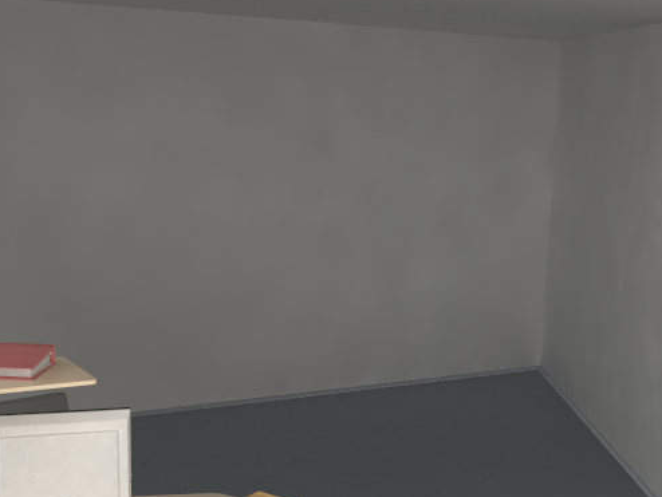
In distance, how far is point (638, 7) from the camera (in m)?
6.49

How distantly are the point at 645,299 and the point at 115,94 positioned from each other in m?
4.01

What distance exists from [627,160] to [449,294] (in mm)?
2559

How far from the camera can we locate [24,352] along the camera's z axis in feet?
14.0

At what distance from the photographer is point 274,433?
872cm

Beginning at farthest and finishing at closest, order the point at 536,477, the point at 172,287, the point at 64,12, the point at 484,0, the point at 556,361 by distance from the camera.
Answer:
the point at 556,361 → the point at 172,287 → the point at 64,12 → the point at 536,477 → the point at 484,0

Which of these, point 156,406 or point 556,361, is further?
point 556,361

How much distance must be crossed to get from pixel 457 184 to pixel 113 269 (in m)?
3.09

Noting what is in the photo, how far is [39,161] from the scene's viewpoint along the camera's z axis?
8592 mm

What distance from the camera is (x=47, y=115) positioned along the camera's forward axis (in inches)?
338

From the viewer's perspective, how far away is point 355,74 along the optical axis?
31.8ft

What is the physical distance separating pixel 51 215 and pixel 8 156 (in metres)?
0.49

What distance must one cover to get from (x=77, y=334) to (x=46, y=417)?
4.61 metres

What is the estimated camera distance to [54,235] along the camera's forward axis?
342 inches

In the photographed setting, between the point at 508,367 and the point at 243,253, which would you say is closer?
the point at 243,253

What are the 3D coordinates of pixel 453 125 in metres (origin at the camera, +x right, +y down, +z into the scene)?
(1.05, -1.05, 10.20)

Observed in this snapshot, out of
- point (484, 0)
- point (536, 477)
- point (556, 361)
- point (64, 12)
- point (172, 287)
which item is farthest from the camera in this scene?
point (556, 361)

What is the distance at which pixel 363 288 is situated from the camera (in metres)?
9.97

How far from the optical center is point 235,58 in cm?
918

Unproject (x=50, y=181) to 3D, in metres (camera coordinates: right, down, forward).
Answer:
(-1.95, -0.46, 8.64)

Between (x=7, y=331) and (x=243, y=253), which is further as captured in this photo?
(x=243, y=253)

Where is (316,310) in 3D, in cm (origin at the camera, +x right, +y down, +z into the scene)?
(-11, 51, 978)

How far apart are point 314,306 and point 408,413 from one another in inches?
46.9
